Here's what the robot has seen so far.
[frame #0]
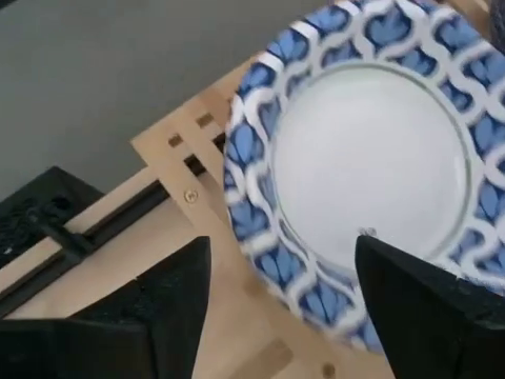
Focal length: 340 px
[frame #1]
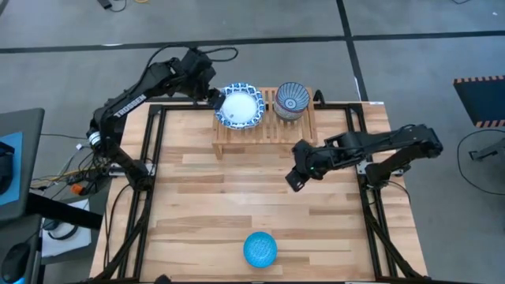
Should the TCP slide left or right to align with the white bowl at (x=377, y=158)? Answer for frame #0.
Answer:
right
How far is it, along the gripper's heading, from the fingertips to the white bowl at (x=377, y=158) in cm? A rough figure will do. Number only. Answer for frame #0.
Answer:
13
